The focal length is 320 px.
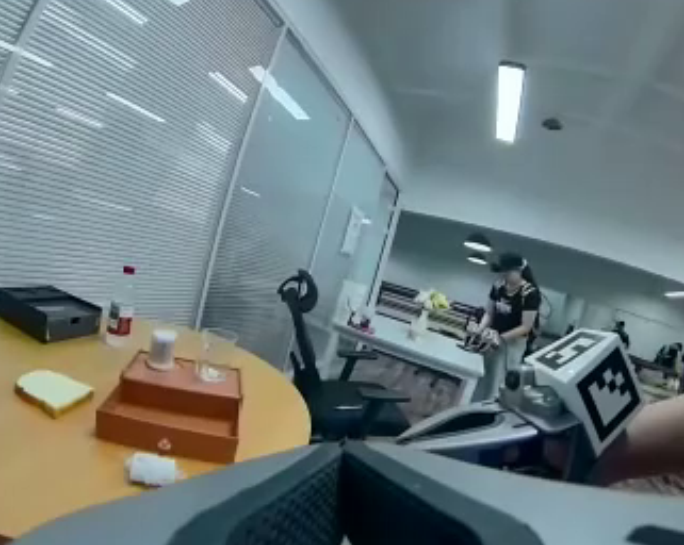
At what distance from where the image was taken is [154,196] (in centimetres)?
123.9

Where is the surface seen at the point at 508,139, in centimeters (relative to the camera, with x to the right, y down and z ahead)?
(172.5, -138.7, 299.5)

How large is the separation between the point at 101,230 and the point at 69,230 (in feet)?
0.42

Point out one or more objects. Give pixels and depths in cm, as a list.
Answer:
- box (173, 409): 56.1 cm

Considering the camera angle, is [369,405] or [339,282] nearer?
[369,405]

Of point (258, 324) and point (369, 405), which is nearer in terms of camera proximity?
point (369, 405)

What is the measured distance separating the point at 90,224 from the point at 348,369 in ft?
4.97

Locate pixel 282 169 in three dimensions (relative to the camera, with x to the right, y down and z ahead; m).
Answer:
(-0.378, -0.661, 1.970)

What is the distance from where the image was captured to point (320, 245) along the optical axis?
266.6 centimetres

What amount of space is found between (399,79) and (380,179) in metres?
1.12

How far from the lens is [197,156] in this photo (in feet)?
4.53

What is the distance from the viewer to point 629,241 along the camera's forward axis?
3267 mm

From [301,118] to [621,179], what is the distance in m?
4.04

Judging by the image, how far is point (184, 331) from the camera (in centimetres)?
111.1

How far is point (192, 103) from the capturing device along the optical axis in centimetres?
127.0

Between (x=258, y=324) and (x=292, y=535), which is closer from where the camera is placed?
(x=292, y=535)

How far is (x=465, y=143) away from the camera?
4.01 metres

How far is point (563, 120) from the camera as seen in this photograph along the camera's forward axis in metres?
2.94
